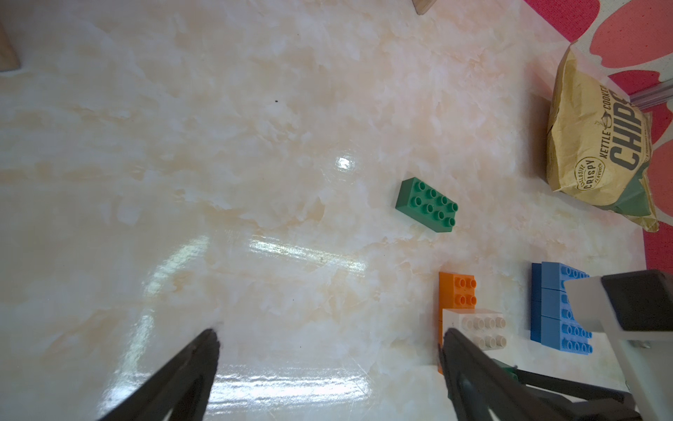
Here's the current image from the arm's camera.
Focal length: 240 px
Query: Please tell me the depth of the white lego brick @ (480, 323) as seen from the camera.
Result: 22.1 centimetres
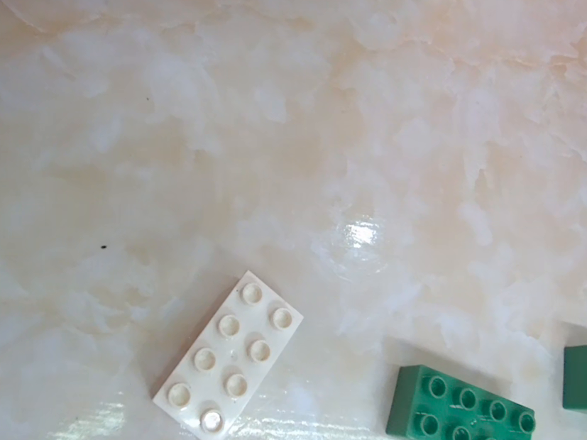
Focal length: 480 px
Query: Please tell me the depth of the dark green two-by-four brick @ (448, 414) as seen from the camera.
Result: 21.7 centimetres
